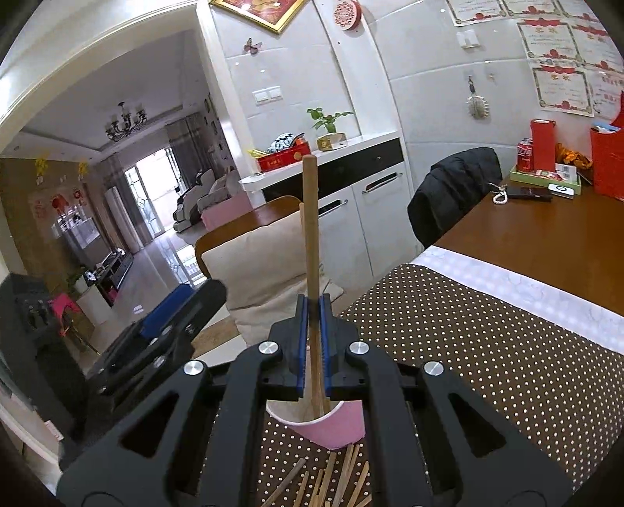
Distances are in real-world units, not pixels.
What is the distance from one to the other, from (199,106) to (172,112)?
61.6 centimetres

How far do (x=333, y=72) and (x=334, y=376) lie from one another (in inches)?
65.75

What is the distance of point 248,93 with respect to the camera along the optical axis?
43.14 inches

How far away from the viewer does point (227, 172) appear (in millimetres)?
4198

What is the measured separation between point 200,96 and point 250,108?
146.13 inches

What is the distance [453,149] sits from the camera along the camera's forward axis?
3.321 feet

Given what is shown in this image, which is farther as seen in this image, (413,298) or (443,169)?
(443,169)

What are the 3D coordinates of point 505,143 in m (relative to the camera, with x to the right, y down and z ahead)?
(0.847, -0.430, 0.739)

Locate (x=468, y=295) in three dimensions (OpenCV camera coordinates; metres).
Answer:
(0.242, 0.084, 0.310)

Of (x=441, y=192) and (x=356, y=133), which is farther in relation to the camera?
(x=356, y=133)

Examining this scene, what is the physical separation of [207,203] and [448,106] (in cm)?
374.0

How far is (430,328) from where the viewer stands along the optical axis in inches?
11.43

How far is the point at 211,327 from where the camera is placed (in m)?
1.630

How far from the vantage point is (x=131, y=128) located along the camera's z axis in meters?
2.567

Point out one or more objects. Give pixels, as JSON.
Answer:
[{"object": "wooden table", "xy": [546, 234]}]

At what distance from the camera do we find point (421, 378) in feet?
0.204

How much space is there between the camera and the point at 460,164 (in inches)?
24.72

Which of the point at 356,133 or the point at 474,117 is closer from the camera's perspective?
the point at 474,117
